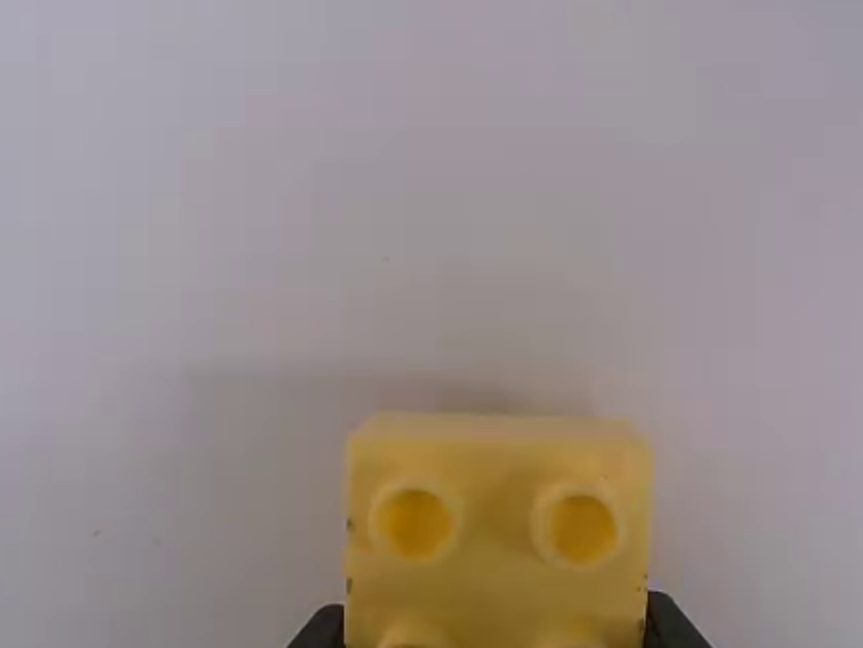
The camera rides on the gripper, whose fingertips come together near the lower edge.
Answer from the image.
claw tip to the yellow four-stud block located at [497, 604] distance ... 17mm.
